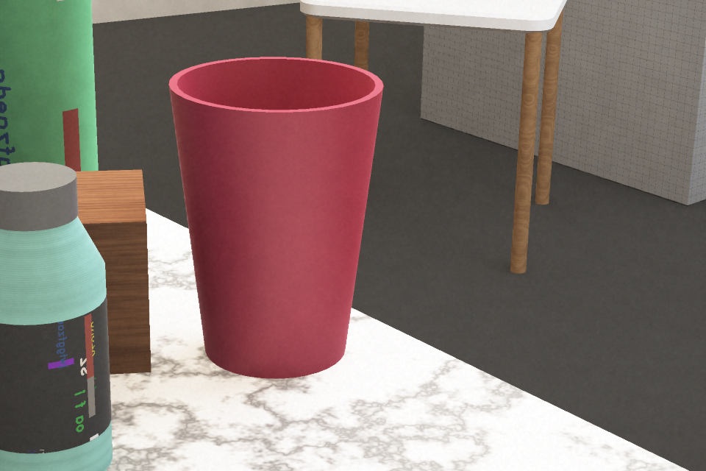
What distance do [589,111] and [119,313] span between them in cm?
261.1

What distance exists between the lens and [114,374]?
565 millimetres

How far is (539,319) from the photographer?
2.41 metres

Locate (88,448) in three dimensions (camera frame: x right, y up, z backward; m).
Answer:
(-0.087, -0.070, -0.485)

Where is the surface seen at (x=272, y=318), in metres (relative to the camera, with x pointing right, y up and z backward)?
(-0.030, -0.031, -0.552)

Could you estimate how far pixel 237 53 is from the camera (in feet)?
13.33

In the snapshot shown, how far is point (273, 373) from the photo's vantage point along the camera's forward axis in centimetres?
56.4

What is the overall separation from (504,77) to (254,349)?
274.4cm

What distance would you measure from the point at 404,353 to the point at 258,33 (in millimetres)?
3774

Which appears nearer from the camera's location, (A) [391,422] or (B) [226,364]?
(A) [391,422]

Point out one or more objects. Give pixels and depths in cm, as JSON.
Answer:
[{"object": "cup", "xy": [275, 205], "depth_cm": 53.1}]

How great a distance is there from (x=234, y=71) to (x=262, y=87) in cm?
1.4

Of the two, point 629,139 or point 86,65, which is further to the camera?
point 629,139

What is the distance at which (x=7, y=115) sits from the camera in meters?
0.64

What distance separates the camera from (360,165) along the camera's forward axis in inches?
21.40

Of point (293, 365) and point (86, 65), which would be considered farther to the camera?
point (86, 65)

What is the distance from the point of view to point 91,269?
1.542ft

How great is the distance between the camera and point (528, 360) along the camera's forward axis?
225.8cm
